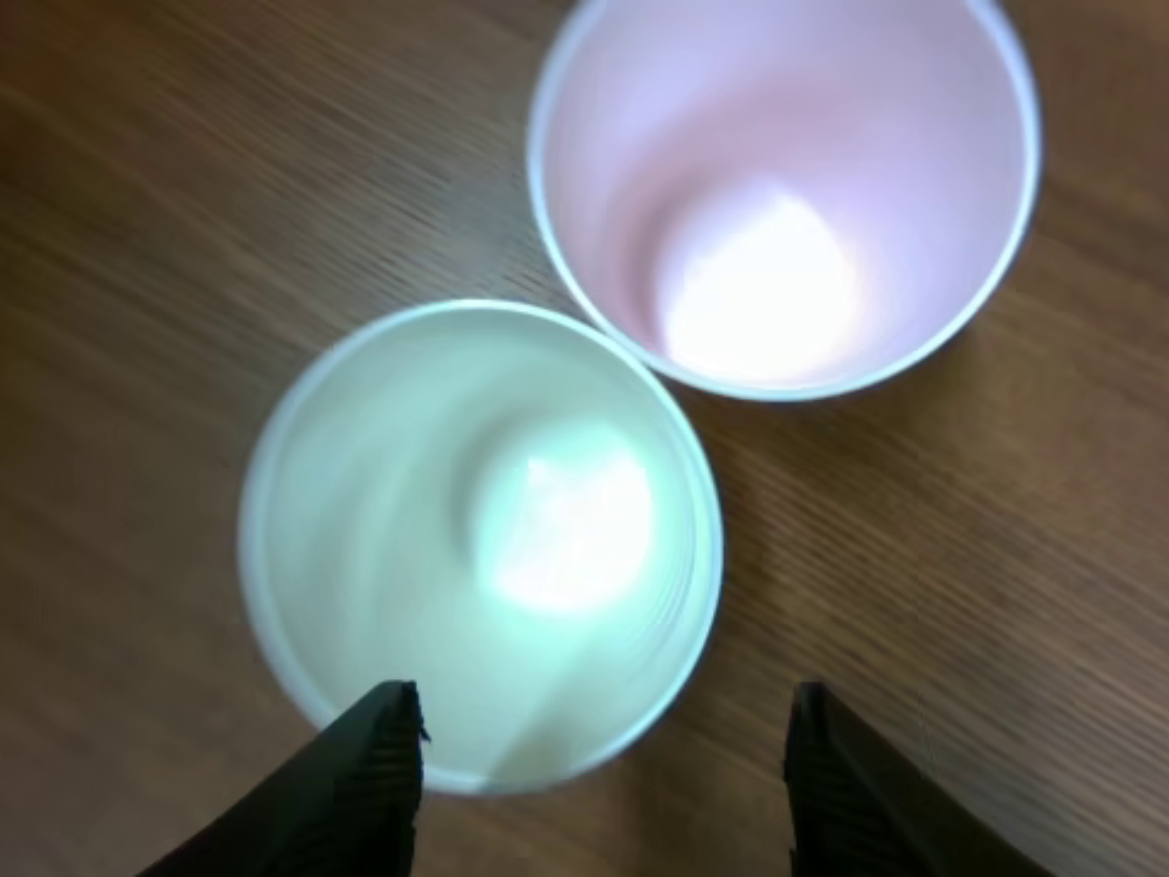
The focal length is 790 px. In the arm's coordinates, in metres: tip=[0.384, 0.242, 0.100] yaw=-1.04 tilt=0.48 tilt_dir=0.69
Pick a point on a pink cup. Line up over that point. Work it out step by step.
Pink cup: at (782, 149)
Spot straight below the gripper: (636, 583)
Offset right in the picture ≈ 0.035 m
Offset up in the picture ≈ 0.107 m
Picture right, in the arm's axes = (cos(yaw), sin(yaw)) = (cos(-1.04), sin(-1.04)) = (0.506, -0.862)
Picture up, in the arm's axes = (-sin(yaw), cos(yaw)) = (0.862, 0.506)
Move = offset right · picture right + offset up · picture up = 0.035 · (0.506, -0.862) + 0.107 · (0.862, 0.506) = (0.110, 0.024) m
Goal = tip + move = (0.384, 0.242) + (0.110, 0.024) = (0.494, 0.266) m
Length of the move = √(0.110² + 0.024²) = 0.113 m
Lined up before moving (within 0.02 m)? 0.113 ≥ 0.02, so no
